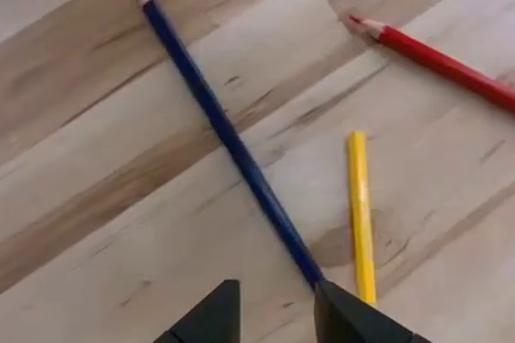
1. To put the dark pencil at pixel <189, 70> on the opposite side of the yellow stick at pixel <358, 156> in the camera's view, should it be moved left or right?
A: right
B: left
A
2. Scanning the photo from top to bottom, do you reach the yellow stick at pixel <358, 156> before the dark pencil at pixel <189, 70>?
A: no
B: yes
A
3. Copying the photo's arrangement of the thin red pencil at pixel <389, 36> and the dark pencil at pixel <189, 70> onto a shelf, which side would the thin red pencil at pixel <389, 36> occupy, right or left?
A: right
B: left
A
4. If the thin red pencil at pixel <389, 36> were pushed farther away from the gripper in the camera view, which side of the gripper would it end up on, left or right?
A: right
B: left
A
